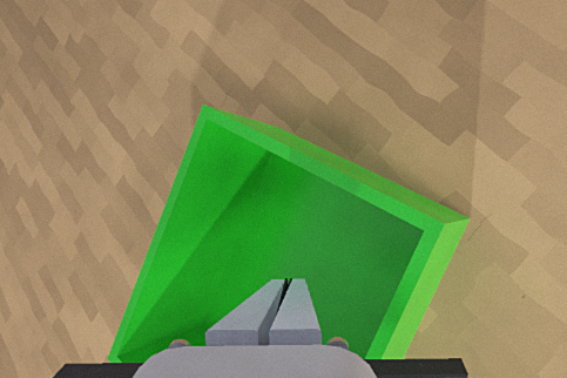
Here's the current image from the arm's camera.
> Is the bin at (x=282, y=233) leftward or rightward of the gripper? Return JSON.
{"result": "left"}
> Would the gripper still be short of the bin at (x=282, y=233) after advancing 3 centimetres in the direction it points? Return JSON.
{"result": true}
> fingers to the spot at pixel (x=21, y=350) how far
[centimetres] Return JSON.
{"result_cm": 27.8}
